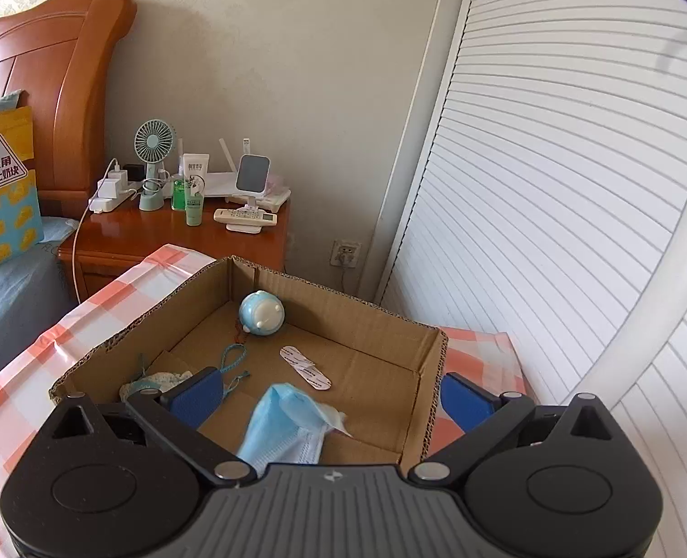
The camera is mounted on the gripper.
(1) Which is closer to the camera if you compare the spot at pixel 385,217 and the spot at pixel 582,92?
Solution: the spot at pixel 582,92
(2) Depth estimate for the spot at pixel 215,110, please. (Unit: inches) No need to be exact.
Solution: about 30 inches
(3) Distance from camera: which is greater, the spot at pixel 472,442 or the spot at pixel 493,201?
Solution: the spot at pixel 493,201
(4) Camera distance of the spot at pixel 212,193 in inches? No need to be exact.
Solution: about 29 inches
(5) How far is the spot at pixel 383,247 from me, looking through this camera in inches? No need to be exact.
Solution: about 41 inches
(6) Give an estimate of the distance between the spot at pixel 493,201 and the spot at pixel 472,442. (Unit: inches) No need to be exact.
Solution: about 22 inches
